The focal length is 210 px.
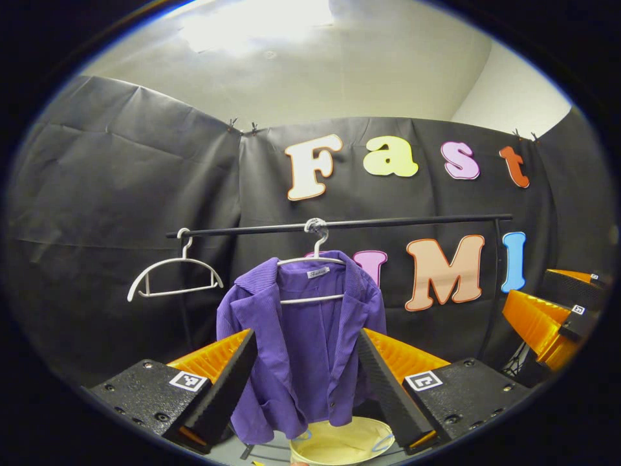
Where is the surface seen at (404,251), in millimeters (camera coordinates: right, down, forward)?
(326, 71, 661)

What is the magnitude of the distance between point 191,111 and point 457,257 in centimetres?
127.1

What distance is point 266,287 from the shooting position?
316mm

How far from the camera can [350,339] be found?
0.36m

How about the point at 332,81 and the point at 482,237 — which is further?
the point at 332,81

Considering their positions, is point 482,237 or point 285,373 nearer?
point 285,373

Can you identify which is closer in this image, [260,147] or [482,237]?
[482,237]

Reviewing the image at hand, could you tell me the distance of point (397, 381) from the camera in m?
0.07

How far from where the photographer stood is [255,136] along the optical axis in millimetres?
1020

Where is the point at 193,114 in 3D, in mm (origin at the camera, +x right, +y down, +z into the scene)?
(-526, -614, 679)

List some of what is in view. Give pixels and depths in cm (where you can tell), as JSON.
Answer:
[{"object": "purple jacket", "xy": [302, 336], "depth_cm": 38.1}, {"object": "pale laundry hamper", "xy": [347, 443]}, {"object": "dark rail", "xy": [341, 224], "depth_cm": 40.2}, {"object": "white hanger", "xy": [317, 259]}, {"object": "empty hanger", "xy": [174, 277]}]

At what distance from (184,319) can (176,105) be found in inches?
36.22

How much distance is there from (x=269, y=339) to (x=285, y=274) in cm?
14.1

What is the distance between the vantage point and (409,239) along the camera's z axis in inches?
26.08

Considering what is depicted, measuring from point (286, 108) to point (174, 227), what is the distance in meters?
1.01

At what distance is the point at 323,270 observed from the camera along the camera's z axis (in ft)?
1.34

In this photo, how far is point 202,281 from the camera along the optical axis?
663 millimetres

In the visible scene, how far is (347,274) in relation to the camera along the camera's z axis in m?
0.41
